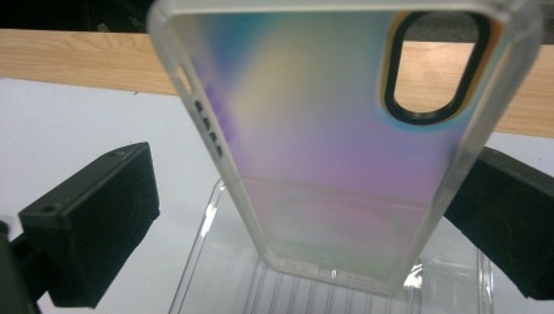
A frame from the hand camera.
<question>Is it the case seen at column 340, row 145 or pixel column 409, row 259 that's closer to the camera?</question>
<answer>case seen at column 340, row 145</answer>
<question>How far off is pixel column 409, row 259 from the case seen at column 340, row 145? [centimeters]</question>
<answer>7.8</answer>
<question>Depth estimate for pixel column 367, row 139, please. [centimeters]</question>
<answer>8.0</answer>
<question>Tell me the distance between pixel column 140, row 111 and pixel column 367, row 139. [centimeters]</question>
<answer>23.5</answer>
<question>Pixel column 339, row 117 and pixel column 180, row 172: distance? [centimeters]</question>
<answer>16.8</answer>
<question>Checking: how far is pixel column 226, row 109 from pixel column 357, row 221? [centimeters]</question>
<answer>5.7</answer>
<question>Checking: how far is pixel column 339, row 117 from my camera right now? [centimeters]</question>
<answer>7.7</answer>
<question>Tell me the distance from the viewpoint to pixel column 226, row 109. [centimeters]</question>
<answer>7.7</answer>
